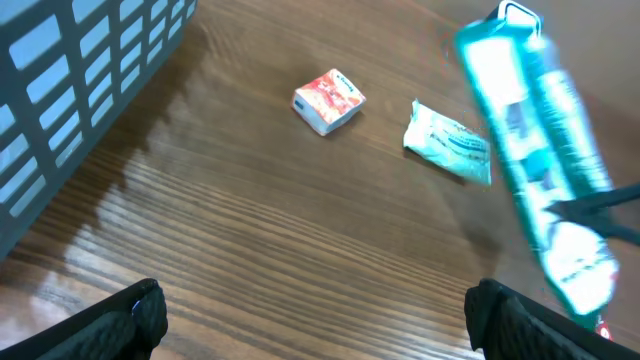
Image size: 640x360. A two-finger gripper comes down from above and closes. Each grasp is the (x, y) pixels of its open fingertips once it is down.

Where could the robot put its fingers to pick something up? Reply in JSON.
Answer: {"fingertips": [[296, 83], [352, 135]]}

